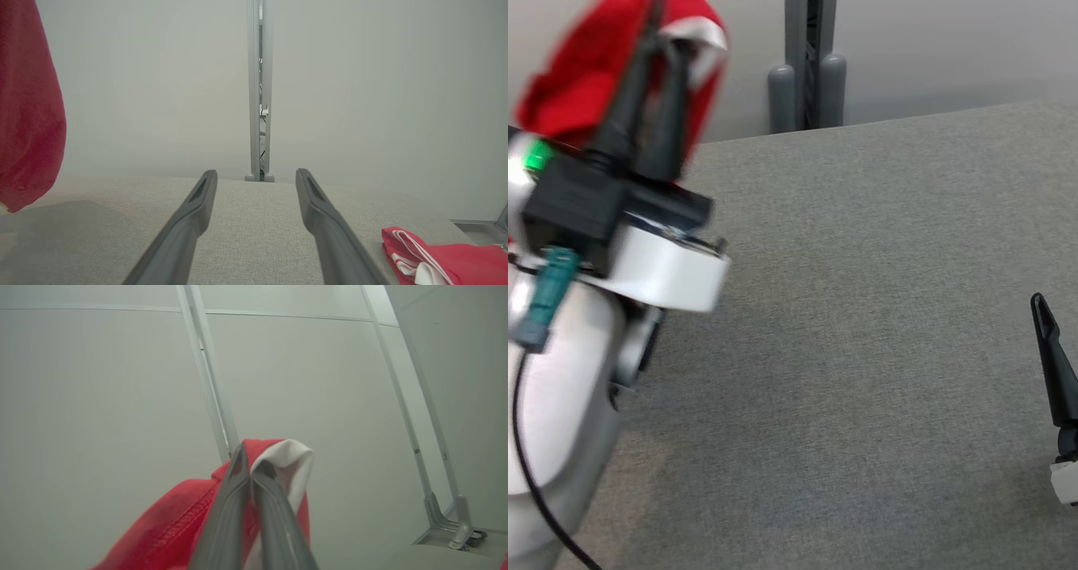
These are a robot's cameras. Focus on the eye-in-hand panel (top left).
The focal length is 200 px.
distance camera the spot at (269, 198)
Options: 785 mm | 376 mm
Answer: 376 mm
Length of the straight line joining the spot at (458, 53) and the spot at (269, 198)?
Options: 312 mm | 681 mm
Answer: 681 mm
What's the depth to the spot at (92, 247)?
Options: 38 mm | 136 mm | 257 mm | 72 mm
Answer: 257 mm
